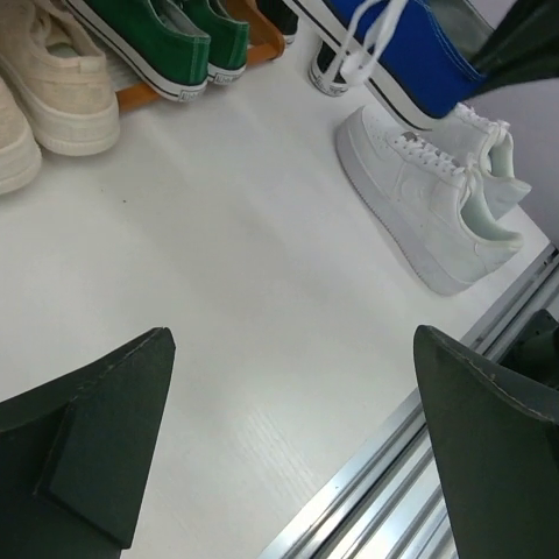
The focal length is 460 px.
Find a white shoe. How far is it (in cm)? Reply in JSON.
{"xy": [426, 198], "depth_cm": 53.4}
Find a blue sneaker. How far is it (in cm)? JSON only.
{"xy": [416, 72], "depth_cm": 30.9}
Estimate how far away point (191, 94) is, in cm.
50.8
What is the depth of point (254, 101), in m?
0.596
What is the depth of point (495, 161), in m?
0.596
